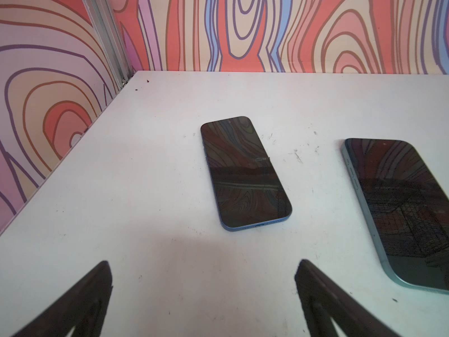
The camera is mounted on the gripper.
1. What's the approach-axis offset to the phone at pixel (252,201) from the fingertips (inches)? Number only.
3.6
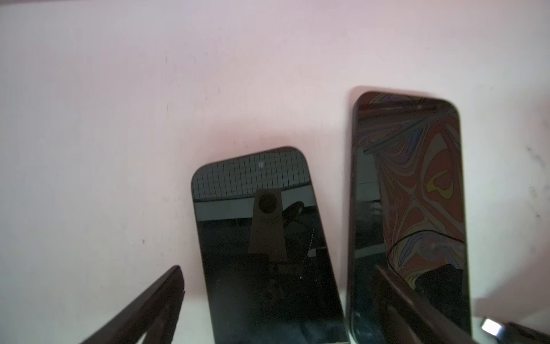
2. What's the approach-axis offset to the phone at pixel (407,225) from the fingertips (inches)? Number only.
1.2
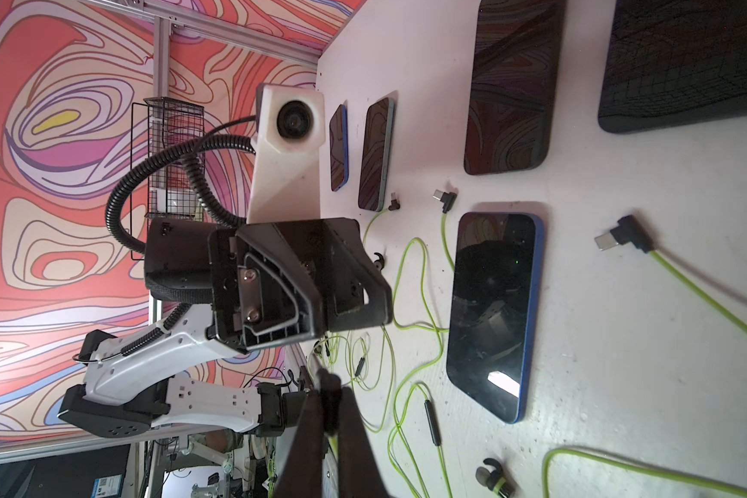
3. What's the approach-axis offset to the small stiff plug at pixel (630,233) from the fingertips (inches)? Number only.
3.4
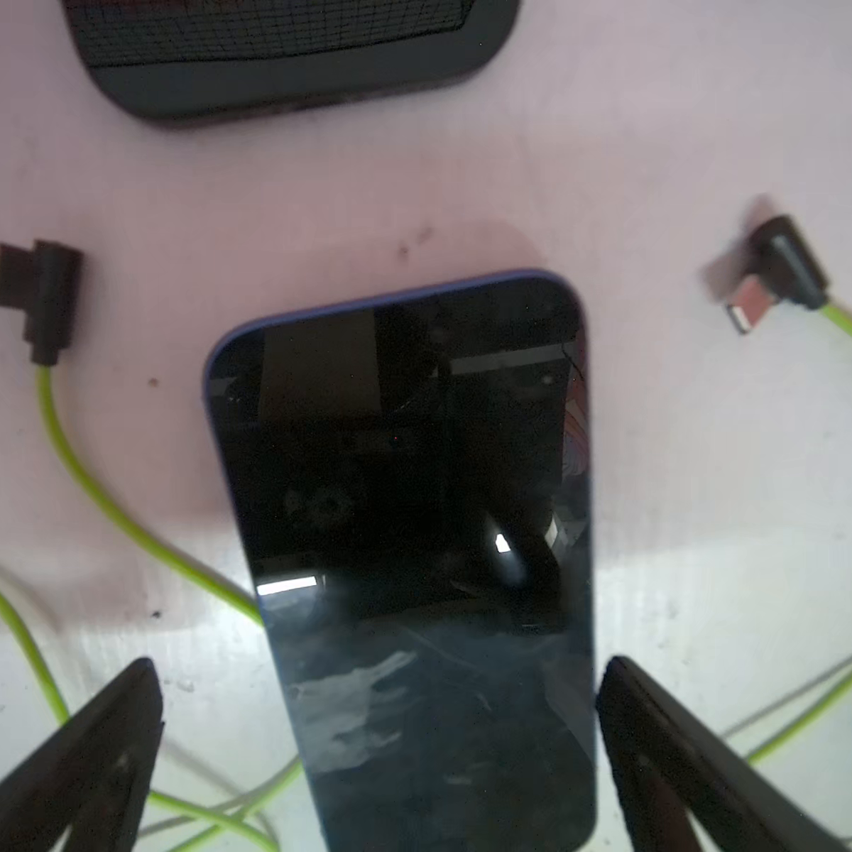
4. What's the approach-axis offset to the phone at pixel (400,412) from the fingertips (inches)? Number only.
0.9
